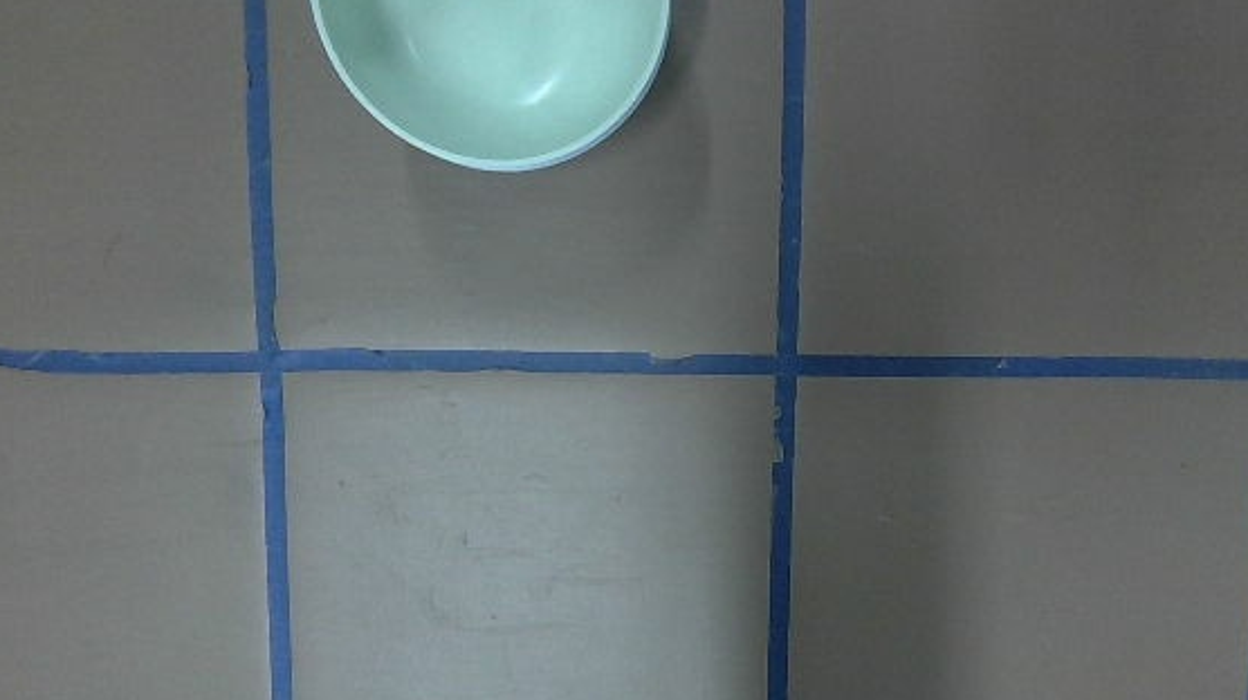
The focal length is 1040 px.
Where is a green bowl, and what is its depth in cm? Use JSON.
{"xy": [490, 25], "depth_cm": 45.9}
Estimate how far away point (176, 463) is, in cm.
49.0
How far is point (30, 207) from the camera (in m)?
0.474
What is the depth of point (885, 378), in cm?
49.4
